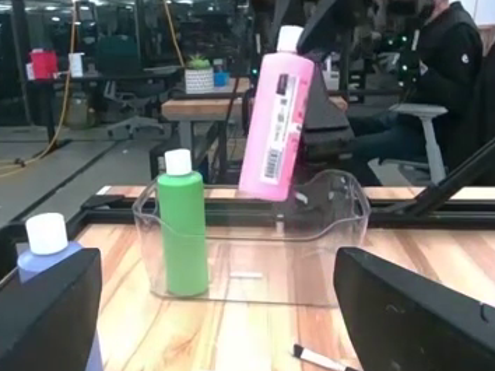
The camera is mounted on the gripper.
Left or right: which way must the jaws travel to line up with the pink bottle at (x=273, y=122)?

right

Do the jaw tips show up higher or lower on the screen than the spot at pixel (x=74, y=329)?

higher

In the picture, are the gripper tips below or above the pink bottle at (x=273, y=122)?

below

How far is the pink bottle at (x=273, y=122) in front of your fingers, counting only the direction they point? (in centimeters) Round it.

about 32 cm

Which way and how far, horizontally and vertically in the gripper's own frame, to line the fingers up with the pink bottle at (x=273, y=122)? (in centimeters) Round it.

right 7 cm, then down 3 cm

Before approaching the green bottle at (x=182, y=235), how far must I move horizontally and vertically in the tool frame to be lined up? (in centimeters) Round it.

left 1 cm, then down 16 cm

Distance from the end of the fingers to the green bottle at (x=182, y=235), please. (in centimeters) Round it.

about 38 cm

